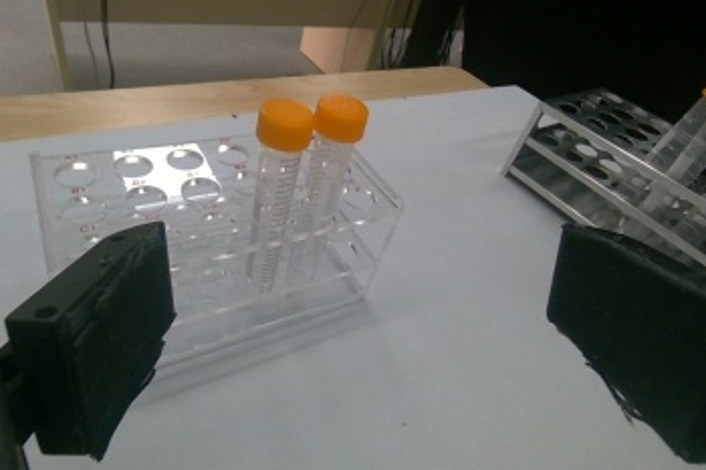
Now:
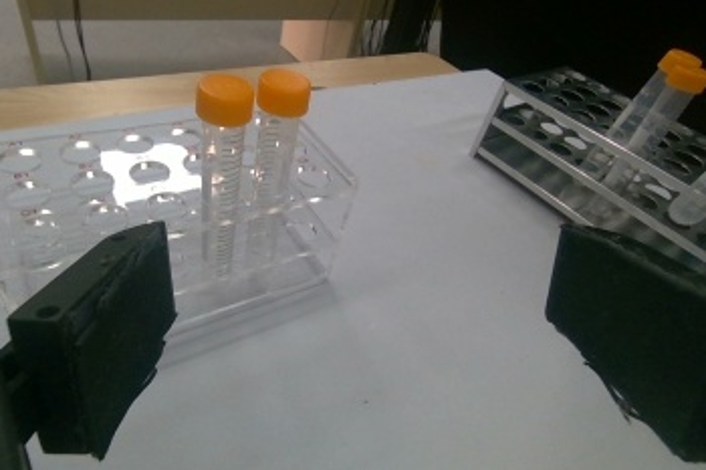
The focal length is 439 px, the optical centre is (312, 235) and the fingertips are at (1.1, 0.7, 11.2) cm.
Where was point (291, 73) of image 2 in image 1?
[348, 99]
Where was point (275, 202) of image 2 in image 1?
[321, 224]
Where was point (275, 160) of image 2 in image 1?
[323, 181]
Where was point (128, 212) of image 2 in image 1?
[179, 229]
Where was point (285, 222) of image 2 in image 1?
[326, 242]
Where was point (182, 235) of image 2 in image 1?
[233, 255]
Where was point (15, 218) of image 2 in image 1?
[74, 234]
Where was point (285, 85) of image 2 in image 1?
[342, 111]
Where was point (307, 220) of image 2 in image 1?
[347, 240]
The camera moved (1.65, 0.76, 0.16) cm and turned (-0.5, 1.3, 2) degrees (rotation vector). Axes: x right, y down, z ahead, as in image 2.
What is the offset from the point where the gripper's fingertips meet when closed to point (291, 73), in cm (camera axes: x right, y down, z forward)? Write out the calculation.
Same point in image 1: (348, 99)
Lens distortion: small
Without the rotation = (348, 99) rotated by (0.5, -1.3, -2) degrees = (333, 94)
Shift in x = 333 - 291 = 42 px
Pixels from centre = 333 - 312 = 21 px
Depth = (focal length * move right - pixels from centre * move ahead) / shift = (439 * 1.65 - 21 * 0.16) / 42 = (724.35 - 3.36) / 42 = 720.99 / 42 = 17.2 cm
Right of the camera = (x - centre x) * depth / focal length = (291 - 312) * 17.2 / 439 = -0.8 cm
Down from the camera = (y - centre y) * depth / focal length = (73 - 235) * 17.2 / 439 = -6.3 cm
From the fingertips = (right, down, depth) - fingertips = (-0.8, -6.3, 17.2) - (1.1, 0.7, 11.2) = (-1.9, -7.0, 6.0) cm
Between the fingers? no
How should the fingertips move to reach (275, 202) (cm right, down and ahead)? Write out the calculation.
Same point in image 1: (321, 224)
Lens distortion: small
Without the rotation = (321, 224) rotated by (0.5, -1.3, -2) degrees = (311, 220)
Shift in x = 311 - 275 = 36 px
Pixels from centre = 311 - 312 = -1 px
Depth = (focal length * move right - pixels from centre * move ahead) / shift = (439 * 1.65 - (-1) * 0.16) / 36 = (724.35 - (-0.16)) / 36 = 724.51 / 36 = 20.1 cm
Right of the camera = (x - centre x) * depth / focal length = (275 - 312) * 20.1 / 439 = -1.7 cm
Down from the camera = (y - centre y) * depth / focal length = (202 - 235) * 20.1 / 439 = -1.5 cm
From the fingertips = (right, down, depth) - fingertips = (-1.7, -1.5, 20.1) - (1.1, 0.7, 11.2) = (-2.8, -2.2, 8.9) cm
Between the fingers? no
